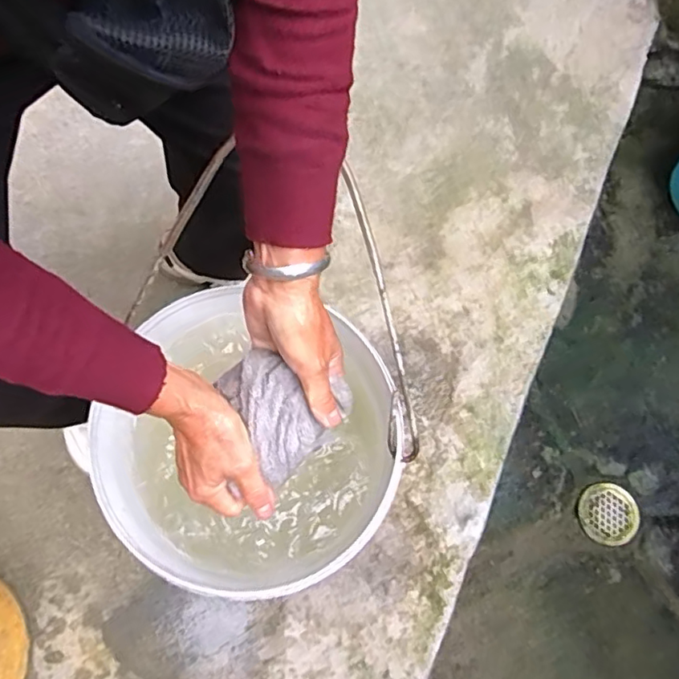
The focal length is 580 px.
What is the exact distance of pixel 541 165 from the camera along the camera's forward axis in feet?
3.663

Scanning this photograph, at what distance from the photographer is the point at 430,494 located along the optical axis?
0.909 m

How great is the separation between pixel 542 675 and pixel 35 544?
0.885 m

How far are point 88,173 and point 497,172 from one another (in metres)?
0.749

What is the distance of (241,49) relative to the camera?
33.2 centimetres

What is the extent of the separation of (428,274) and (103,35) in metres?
0.769

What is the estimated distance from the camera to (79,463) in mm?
859

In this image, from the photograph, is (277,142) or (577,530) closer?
(277,142)

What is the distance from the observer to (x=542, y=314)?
1.003 m

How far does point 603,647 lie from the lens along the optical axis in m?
1.050

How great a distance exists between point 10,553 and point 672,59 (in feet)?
5.344

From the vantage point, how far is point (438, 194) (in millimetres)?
1070

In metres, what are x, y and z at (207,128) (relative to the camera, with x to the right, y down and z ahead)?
(-0.121, -0.195, 0.532)

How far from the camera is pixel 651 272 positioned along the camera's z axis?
4.196 ft

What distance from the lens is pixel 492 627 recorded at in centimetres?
105.3

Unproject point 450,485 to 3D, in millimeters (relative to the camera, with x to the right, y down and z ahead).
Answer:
(175, 230, 911)

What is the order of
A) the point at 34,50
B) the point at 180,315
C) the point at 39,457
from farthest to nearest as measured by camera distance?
the point at 39,457, the point at 180,315, the point at 34,50

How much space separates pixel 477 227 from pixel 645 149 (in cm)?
65.9

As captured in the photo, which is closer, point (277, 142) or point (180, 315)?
point (277, 142)

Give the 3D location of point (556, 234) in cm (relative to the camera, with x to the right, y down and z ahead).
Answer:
(39.9, -19.2, 106.2)

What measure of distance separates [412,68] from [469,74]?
0.125 meters

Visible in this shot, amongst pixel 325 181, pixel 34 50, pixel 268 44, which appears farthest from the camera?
pixel 325 181

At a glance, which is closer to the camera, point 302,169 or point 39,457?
point 302,169
